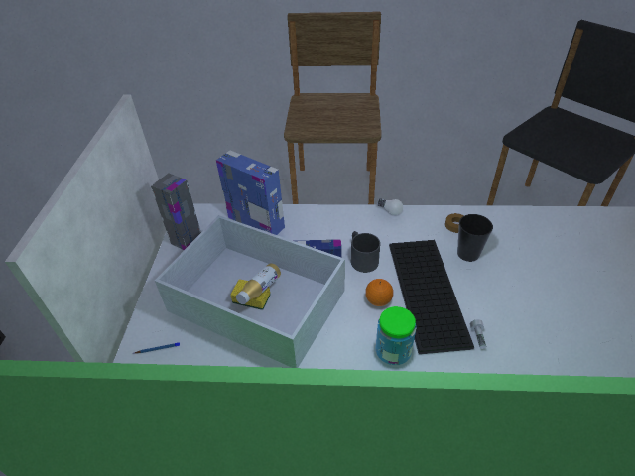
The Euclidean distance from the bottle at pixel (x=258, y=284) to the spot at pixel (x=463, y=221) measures 2 feet.
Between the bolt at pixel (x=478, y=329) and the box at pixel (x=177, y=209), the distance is 3 feet.
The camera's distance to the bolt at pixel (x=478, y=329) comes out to 4 feet.
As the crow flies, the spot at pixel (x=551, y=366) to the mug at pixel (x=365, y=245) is 2 feet.
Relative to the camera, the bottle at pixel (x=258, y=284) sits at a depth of 4 feet.
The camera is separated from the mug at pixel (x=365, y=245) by 4 feet.
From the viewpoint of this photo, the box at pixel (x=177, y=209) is 4 feet away.
